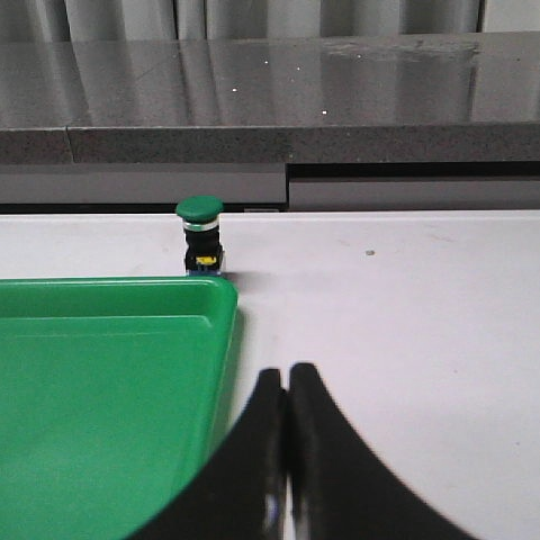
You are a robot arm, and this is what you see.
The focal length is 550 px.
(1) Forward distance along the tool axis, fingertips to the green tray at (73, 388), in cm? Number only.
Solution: 22.0
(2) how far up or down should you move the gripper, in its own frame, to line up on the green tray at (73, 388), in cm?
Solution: down by 14.3
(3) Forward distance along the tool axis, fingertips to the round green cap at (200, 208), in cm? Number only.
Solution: 32.7
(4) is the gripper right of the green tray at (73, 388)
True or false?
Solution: true
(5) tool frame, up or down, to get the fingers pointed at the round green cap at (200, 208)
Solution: down
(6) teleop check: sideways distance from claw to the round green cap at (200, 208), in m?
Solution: left by 0.071
